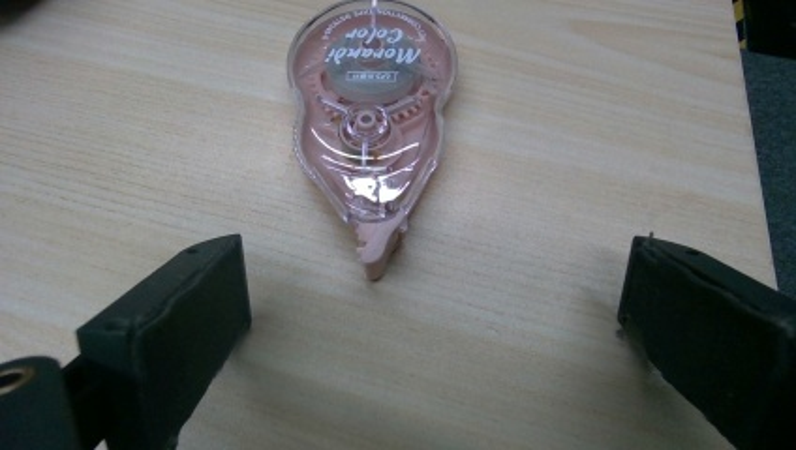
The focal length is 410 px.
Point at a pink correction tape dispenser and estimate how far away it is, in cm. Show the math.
Position in the image: (372, 59)
Edges: (297, 123), (441, 150)
Size in pixels = √((441 - 297)² + (150 - 123)²) = 147 px
True size ≈ 4.0 cm
Depth = focal length × true size / size in pixels = 410 × 4.0 / 147 = 11.2 cm
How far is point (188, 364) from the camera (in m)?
0.067
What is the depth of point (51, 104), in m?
0.133
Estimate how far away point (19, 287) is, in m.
0.104
